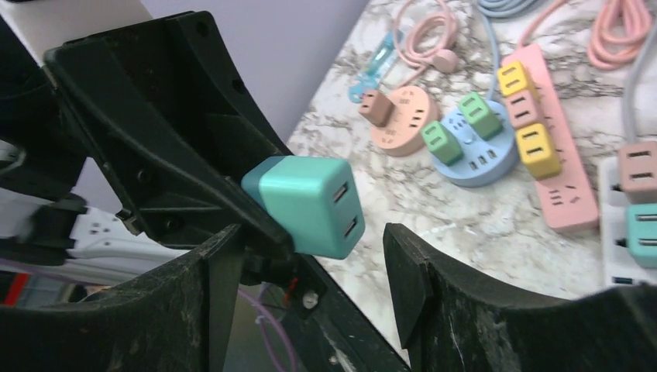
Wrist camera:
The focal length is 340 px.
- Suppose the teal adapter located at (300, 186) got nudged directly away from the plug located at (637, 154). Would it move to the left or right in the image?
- left
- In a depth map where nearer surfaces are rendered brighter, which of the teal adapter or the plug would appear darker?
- the plug
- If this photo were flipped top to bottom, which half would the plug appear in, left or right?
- right
